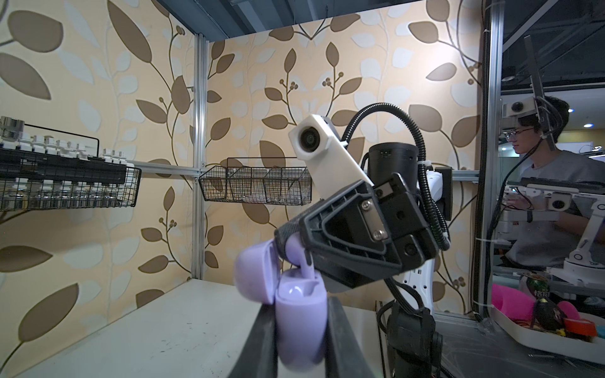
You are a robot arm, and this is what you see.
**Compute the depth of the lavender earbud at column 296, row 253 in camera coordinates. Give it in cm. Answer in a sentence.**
Seen from the camera, the lavender earbud at column 296, row 253 lies at a depth of 10.6 centimetres.

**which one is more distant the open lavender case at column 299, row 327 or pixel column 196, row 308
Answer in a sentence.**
Measured from the camera, the farther of the open lavender case at column 299, row 327 and pixel column 196, row 308 is pixel column 196, row 308.

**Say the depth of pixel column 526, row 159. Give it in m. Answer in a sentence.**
The distance from the camera to pixel column 526, row 159 is 0.560 metres.

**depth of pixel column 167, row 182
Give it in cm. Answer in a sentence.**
Measured from the camera, pixel column 167, row 182 is 77.2 centimetres away.

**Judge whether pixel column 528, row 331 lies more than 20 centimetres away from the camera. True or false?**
True.

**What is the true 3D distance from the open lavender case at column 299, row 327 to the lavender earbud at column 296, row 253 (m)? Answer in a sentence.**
From the open lavender case at column 299, row 327 to the lavender earbud at column 296, row 253 it is 0.037 metres.

